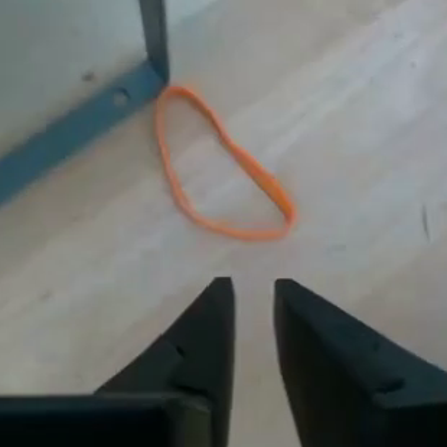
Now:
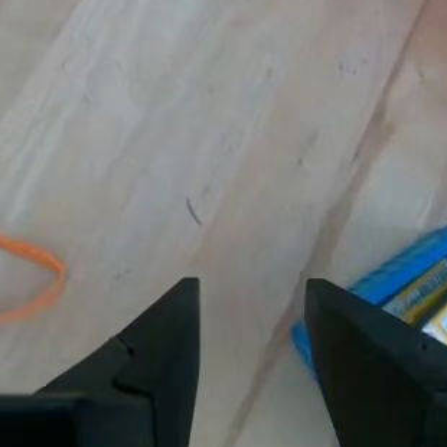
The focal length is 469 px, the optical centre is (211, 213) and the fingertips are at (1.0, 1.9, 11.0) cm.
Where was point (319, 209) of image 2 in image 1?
out of view
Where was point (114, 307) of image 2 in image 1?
[320, 273]
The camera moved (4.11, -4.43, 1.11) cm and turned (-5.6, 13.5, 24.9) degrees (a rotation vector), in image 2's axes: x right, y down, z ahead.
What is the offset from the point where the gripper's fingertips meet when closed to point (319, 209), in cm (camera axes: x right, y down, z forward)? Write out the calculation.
In image 1: out of view, so can't triangulate
Depth by eye ≈ 21.5 cm
Right of the camera = (x - centre x) * depth / focal length = (319 - 211) * 21.5 / 469 = 5.0 cm
Down from the camera = (y - centre y) * depth / focal length = (209 - 213) * 21.5 / 469 = -0.2 cm
Offset = (right, down, depth) - fingertips = (5.0, -0.2, 21.5) - (1.0, 1.9, 11.0) = (4.0, -2.1, 10.5) cm
If I closed now, would that point be between the fingertips? no
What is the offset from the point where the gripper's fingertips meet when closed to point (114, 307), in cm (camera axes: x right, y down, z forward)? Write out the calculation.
In image 1: (320, 273)
Lens distortion: small
Without the rotation = (320, 273) rotated by (5.6, -13.5, -24.9) degrees = (215, 201)
Disparity in y = 201 - 307 = -106 px
Pixels from centre = 201 - 213 = -12 px
Depth = (focal length * move down - pixels from centre * move ahead) / disparity = (469 * (-4.43) - (-12) * 1.11) / (-106) = (-2077.67 - (-13.32)) / (-106) = -2064.35 / (-106) = 19.5 cm
Right of the camera = (x - centre x) * depth / focal length = (114 - 211) * 19.5 / 469 = -4.0 cm
Down from the camera = (y - centre y) * depth / focal length = (307 - 213) * 19.5 / 469 = 3.9 cm
Offset = (right, down, depth) - fingertips = (-4.0, 3.9, 19.5) - (1.0, 1.9, 11.0) = (-5.0, 2.0, 8.5) cm
If I closed now, would that point be between the fingertips? no
